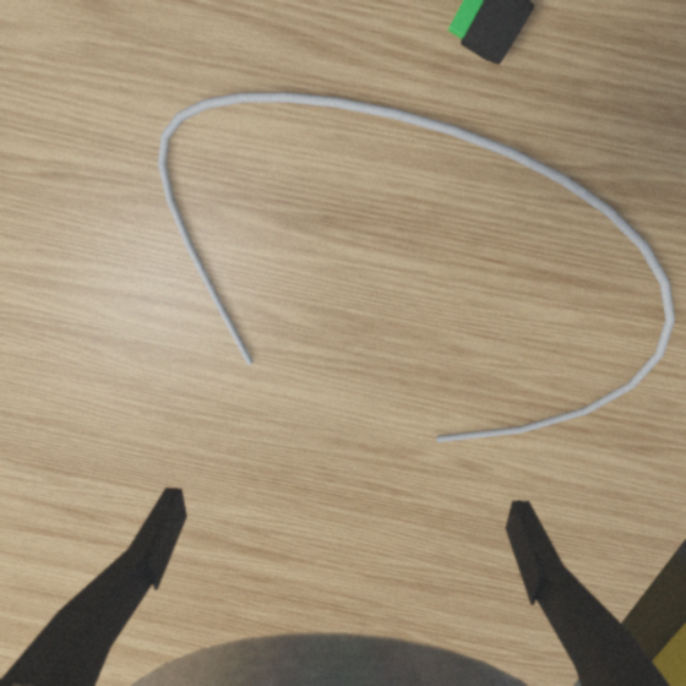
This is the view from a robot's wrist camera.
Q1. How far into the scene is the plug at (490, 26), counting from the camera in centimetres?
A1. approx. 19.9 cm

Q2. Depth reading at the spot at pixel (316, 430) in centimetres?
A2. approx. 32.3 cm

Q3. How big is the depth gap between the spot at pixel (216, 322) and the spot at pixel (622, 4) in centimetres?
A3. approx. 9.1 cm

Q4. Range to the spot at pixel (435, 172) in centimetres?
A4. approx. 24.0 cm

Q5. What's the camera's distance to the spot at pixel (9, 534) in centimetres?
A5. approx. 40.9 cm

Q6. Say which is nearer to the lens: the spot at pixel (494, 5) or the spot at pixel (293, 415).
A6. the spot at pixel (494, 5)

Q7. What's the straight distance from the plug at (490, 26) over to the spot at pixel (216, 322) in centimetres?
A7. approx. 20.6 cm

